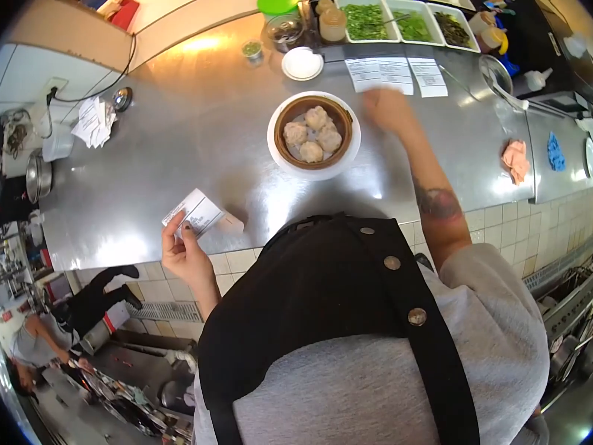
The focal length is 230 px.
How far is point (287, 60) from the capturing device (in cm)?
40.1

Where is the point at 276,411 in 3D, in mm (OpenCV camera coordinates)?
(-17, 144, 130)

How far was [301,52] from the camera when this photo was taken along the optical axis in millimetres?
393

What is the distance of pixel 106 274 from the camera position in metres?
1.386

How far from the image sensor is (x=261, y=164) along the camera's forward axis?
47.9cm

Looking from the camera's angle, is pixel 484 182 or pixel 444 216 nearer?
pixel 444 216

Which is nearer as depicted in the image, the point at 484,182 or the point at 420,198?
the point at 420,198

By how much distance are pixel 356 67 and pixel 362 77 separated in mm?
32

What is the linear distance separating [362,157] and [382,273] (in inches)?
16.93

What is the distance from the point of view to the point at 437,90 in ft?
1.305

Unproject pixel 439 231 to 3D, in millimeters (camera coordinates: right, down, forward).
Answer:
(223, 15, 308)

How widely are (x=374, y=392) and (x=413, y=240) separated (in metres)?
0.474

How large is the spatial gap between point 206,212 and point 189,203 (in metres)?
0.031

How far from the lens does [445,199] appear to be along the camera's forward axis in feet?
0.980

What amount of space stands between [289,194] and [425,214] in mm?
288

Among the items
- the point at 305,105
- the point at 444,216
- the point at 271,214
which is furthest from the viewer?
the point at 271,214

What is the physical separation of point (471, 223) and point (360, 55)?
1356 millimetres

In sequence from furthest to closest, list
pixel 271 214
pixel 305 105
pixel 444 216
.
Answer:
pixel 271 214 → pixel 305 105 → pixel 444 216

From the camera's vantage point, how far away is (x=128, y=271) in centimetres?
155.6

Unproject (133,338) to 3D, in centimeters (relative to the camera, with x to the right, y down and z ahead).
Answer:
(-175.3, 121.5, 173.8)

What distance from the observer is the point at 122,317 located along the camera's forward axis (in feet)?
5.246

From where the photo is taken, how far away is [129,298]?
163.0cm
